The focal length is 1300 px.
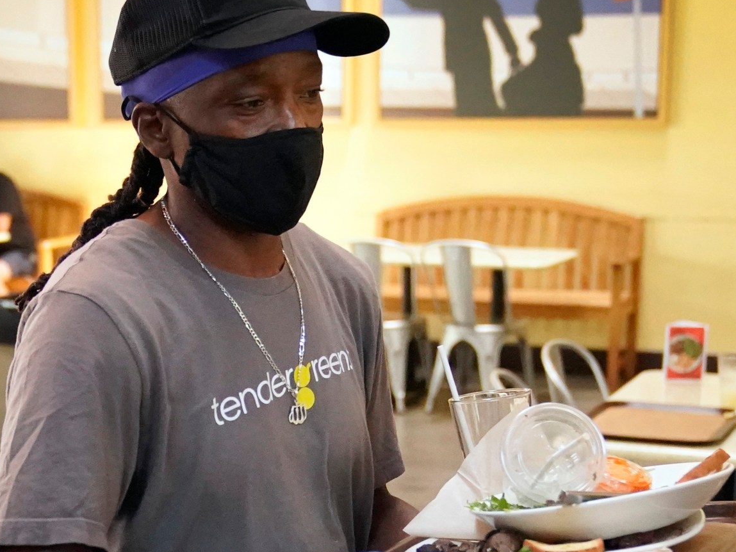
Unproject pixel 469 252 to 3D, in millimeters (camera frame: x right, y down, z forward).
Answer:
(498, -113, 6346)

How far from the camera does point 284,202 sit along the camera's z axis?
1256 millimetres

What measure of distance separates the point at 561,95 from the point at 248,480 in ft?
21.7

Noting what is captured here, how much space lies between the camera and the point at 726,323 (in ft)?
24.0

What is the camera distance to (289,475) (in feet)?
3.98

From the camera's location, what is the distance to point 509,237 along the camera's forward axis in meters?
7.76

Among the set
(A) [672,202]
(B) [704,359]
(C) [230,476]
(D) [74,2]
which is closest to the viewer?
(C) [230,476]

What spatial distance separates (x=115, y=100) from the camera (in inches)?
347

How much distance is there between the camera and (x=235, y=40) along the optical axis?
1.15 metres

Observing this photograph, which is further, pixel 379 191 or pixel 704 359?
pixel 379 191

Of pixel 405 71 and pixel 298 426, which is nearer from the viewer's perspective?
pixel 298 426

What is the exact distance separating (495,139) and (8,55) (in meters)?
3.50

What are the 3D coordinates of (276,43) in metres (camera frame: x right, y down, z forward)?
(-0.08, -0.21, 1.18)

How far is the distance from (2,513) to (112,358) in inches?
5.9

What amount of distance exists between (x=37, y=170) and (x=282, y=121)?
26.5 feet

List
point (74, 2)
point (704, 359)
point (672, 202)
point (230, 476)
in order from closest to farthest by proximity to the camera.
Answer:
1. point (230, 476)
2. point (704, 359)
3. point (672, 202)
4. point (74, 2)

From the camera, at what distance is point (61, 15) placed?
8.82 metres

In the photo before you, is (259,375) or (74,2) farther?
(74,2)

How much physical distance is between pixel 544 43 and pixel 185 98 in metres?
6.57

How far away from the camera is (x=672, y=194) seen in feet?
24.4

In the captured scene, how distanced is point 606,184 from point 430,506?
6488 millimetres

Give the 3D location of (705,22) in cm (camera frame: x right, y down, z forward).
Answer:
(189, -142, 730)

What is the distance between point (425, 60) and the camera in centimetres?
787
